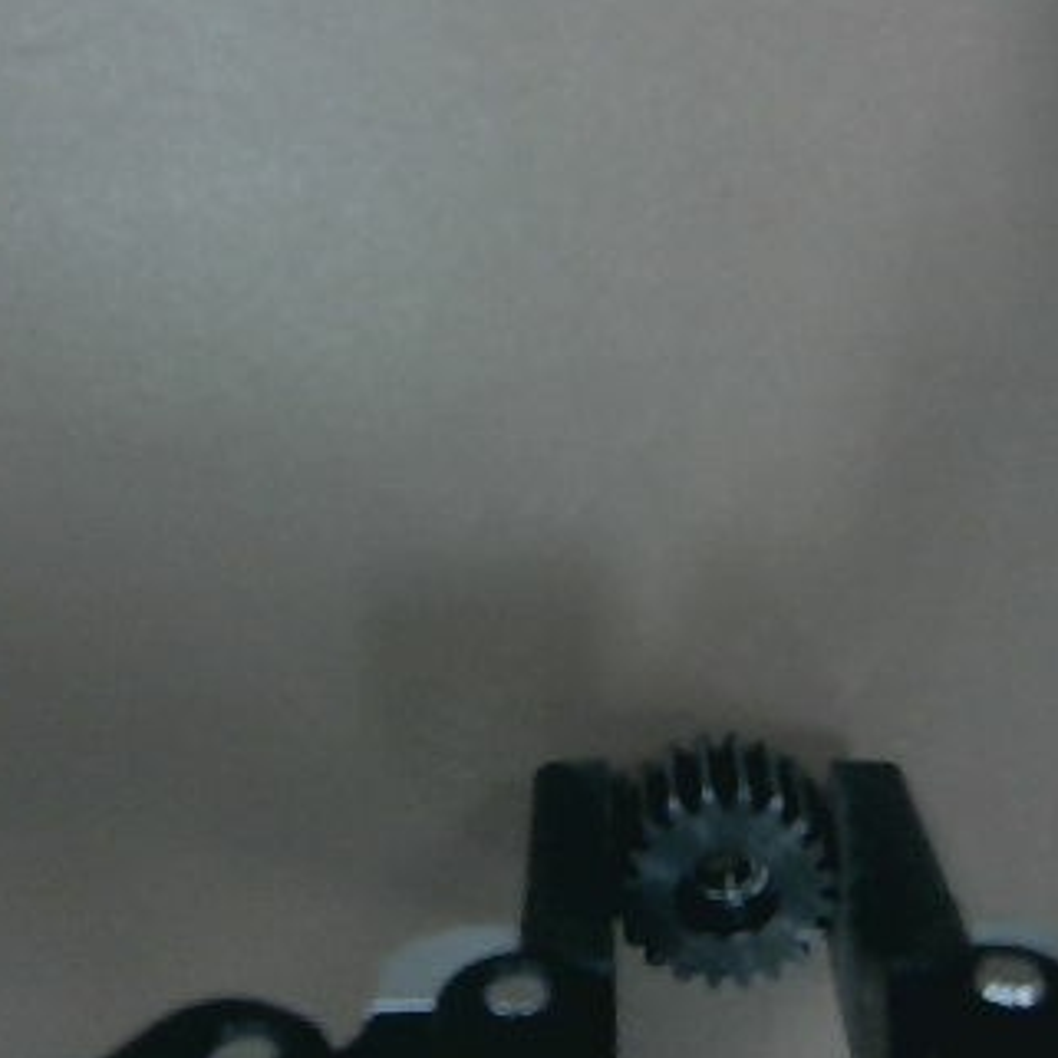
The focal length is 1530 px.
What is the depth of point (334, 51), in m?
0.142
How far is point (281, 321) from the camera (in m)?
0.148
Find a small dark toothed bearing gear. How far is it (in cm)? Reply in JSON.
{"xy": [733, 888], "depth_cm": 13.9}
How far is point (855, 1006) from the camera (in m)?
0.111
